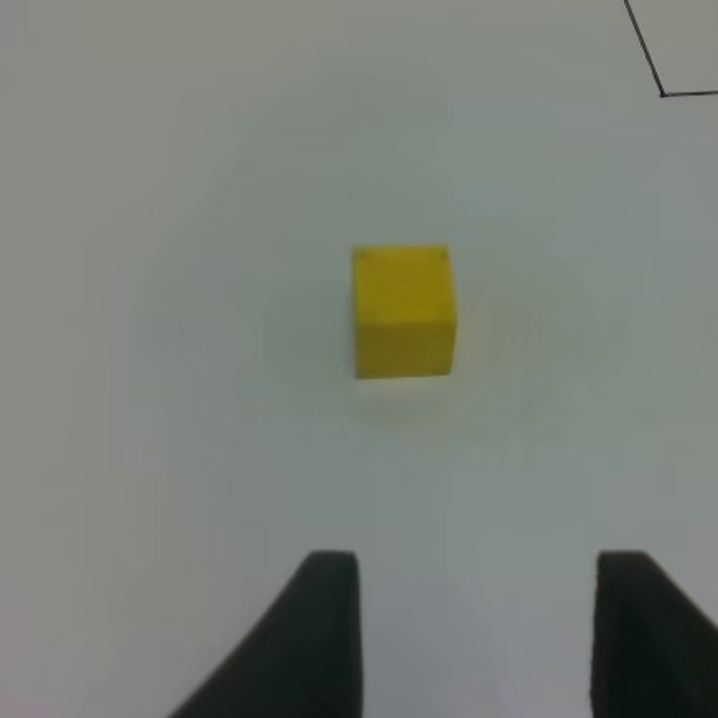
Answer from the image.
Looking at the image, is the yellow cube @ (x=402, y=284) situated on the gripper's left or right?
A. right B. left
B. left
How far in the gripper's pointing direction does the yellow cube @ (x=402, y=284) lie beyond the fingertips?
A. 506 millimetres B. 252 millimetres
B. 252 millimetres
